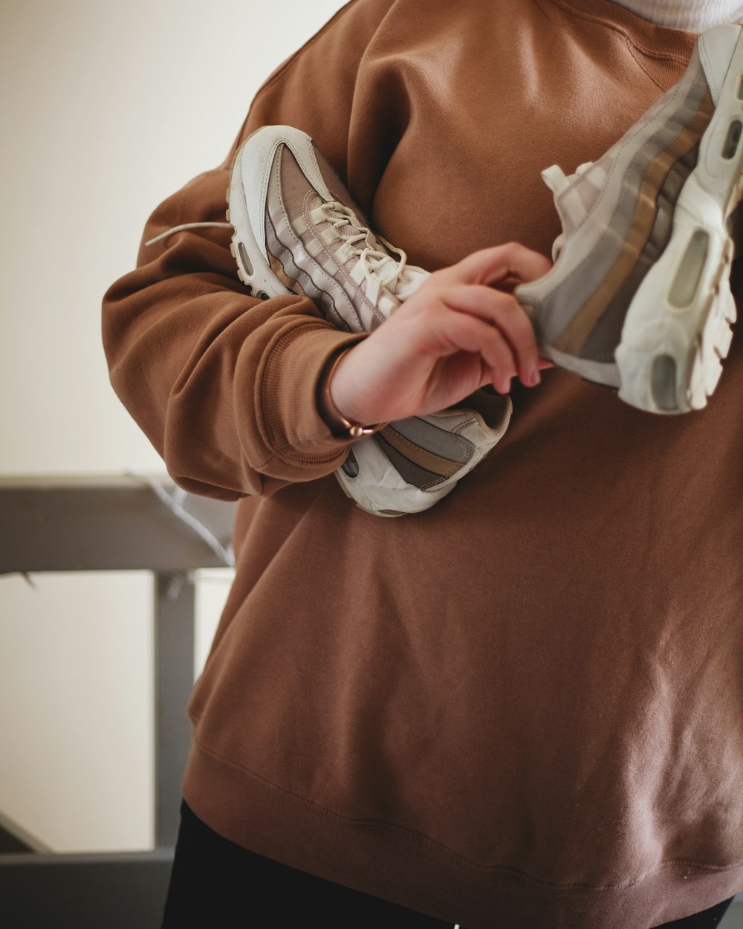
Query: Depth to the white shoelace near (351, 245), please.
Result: Looks like 67.9 cm.
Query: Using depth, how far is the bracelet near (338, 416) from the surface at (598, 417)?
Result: My estimate is 18.2 cm.
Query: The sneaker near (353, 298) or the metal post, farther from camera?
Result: My answer is the metal post.
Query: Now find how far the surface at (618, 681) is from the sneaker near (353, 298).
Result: Looks like 30.6 cm.
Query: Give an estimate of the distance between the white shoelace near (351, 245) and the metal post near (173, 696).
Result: Straight line: 77.1 cm.
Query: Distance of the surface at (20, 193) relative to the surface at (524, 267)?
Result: My estimate is 110.9 cm.
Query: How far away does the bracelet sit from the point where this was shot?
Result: Depth: 61.5 cm.
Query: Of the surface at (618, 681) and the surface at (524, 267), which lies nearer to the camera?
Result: The surface at (524, 267) is closer.
